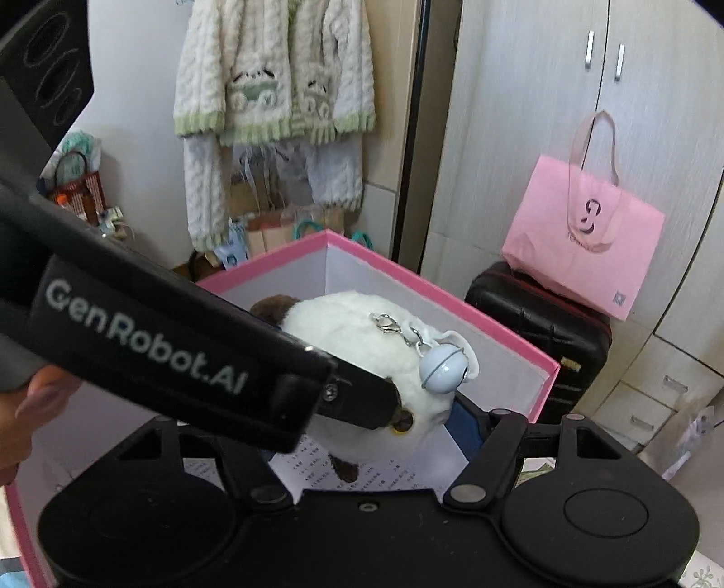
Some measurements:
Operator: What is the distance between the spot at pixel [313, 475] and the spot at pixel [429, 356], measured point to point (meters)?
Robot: 0.153 m
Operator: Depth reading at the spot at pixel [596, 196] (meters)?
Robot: 0.548 m
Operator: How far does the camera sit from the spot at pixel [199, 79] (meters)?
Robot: 0.537 m
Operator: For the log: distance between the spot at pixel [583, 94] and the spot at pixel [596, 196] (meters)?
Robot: 0.241 m
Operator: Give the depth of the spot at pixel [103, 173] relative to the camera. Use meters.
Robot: 0.892 m
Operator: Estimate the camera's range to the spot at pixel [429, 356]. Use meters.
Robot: 0.120 m
